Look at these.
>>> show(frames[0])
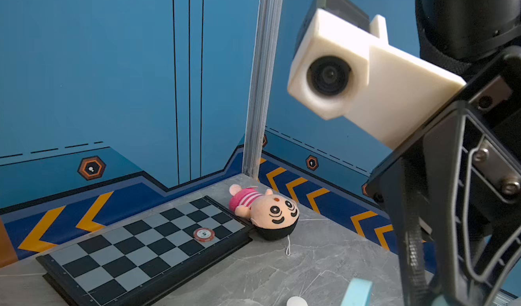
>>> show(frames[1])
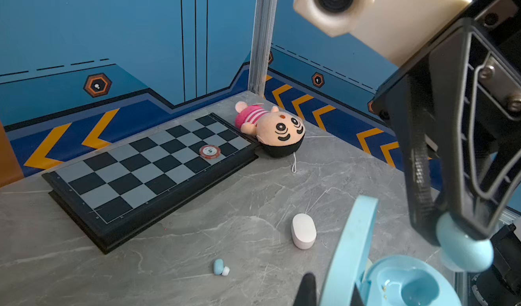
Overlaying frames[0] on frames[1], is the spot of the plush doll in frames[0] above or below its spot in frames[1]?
Below

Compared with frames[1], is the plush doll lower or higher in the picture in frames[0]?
Lower

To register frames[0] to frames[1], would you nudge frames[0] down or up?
Up

